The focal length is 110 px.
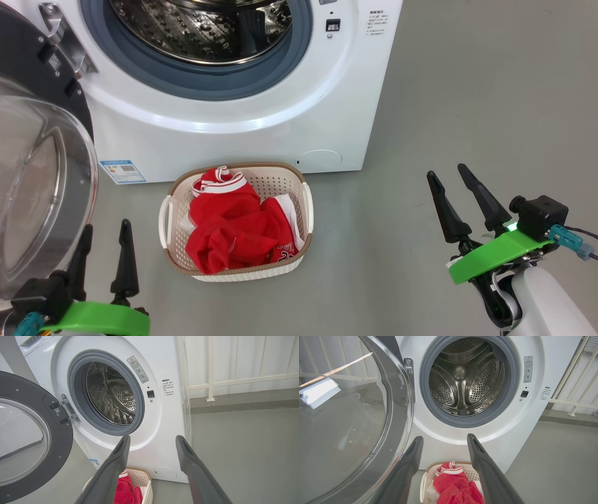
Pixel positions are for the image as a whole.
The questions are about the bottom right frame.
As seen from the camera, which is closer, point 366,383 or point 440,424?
point 366,383

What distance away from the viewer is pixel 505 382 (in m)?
0.418

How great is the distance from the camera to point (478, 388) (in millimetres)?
743

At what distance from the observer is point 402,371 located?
20.6cm

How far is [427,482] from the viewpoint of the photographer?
1.441 ft

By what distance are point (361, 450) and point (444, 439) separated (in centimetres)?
30.7

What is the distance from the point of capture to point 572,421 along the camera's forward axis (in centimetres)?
122.4

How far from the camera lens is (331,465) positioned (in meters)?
0.186

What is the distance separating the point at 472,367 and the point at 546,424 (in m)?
1.106

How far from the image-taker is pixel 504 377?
42.5 cm

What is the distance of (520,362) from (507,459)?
0.434 m

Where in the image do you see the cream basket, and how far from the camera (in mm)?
(423, 485), 402 mm

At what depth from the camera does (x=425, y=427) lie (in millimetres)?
468

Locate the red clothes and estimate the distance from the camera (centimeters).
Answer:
(455, 487), 36.1 centimeters

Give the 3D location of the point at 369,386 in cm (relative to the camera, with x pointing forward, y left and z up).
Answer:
(21.6, 15.2, 6.0)

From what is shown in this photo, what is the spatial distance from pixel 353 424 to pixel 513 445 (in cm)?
56.1

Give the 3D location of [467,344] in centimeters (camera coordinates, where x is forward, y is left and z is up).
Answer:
(57.1, -9.7, 37.1)

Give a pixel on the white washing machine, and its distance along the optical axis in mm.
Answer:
[535, 412], 418 mm

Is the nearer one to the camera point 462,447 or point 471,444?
point 471,444

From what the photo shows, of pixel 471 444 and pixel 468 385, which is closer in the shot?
pixel 471 444
